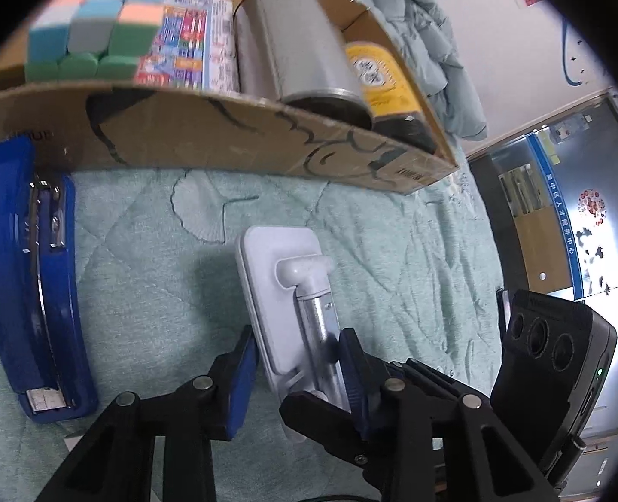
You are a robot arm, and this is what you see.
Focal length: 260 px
Is the point at <95, 403> or is the point at <353, 190> the farther one from the camera?
the point at <353, 190>
If I'm looking through this camera, how far away is the point at <269, 467>? Roughly is fine. Say it as you would aloud.
twelve centimetres
As seen in the photo, which lies farther from the camera: the point at <336, 133> or the point at <81, 293>?
the point at <336, 133>
Out of the point at <347, 195> and the point at <481, 402>, which is closer in?
the point at <481, 402>
